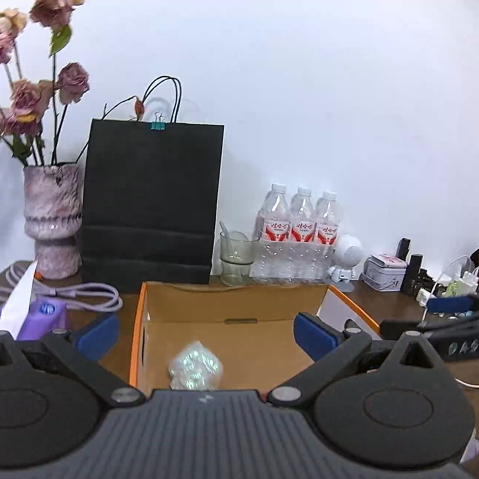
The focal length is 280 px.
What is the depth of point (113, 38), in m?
0.464
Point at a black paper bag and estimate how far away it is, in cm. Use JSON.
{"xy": [150, 202], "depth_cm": 48.4}
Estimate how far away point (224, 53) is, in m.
0.496
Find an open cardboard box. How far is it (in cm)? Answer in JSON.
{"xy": [234, 299], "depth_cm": 44.7}
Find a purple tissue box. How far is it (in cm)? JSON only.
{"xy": [27, 325], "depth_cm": 25.9}
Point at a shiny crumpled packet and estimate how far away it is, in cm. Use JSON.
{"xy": [194, 370], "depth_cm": 27.1}
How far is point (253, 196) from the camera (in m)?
0.602
